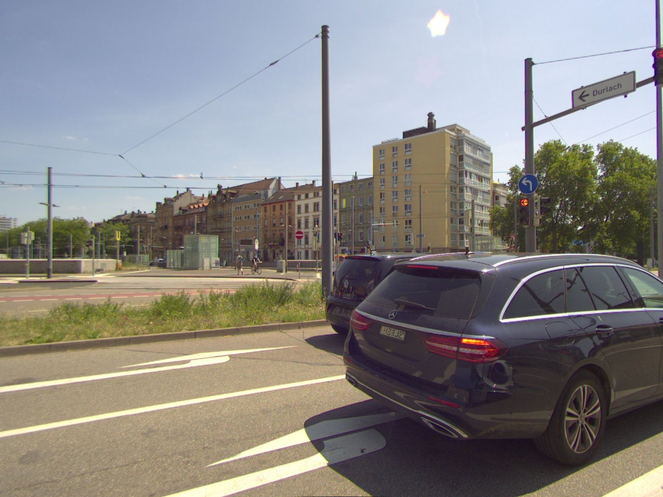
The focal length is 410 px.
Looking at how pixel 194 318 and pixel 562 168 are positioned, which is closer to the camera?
pixel 194 318

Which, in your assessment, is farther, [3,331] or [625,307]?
[3,331]

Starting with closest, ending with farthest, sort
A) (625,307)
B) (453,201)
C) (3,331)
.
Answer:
1. (625,307)
2. (3,331)
3. (453,201)

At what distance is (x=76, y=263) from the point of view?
40.1m

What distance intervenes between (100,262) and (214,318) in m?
42.2

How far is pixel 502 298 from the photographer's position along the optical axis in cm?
275

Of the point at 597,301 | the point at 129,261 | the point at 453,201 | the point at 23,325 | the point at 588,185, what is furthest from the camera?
the point at 453,201

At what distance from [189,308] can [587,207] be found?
6787cm

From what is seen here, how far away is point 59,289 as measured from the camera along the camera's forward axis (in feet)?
55.3

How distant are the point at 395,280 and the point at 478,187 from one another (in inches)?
3103

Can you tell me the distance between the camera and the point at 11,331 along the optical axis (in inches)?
273

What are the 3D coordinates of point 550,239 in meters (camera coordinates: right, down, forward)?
(37.06, -1.52, 67.81)

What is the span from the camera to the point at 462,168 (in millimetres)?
72092

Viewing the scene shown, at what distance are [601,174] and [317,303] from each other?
249ft

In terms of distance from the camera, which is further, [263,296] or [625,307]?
[263,296]

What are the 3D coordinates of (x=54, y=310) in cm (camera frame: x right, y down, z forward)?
(-571, 122, 859)

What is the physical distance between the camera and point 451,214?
71.5 meters

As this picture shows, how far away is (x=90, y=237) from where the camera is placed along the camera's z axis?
37.5 meters

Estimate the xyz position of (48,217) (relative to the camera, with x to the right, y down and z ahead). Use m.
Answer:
(-18.77, -1.99, 27.65)

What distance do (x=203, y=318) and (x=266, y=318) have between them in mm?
1199

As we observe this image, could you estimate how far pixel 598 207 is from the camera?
64062 mm

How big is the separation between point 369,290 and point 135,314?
6734mm

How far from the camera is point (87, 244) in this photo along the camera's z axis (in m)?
37.3
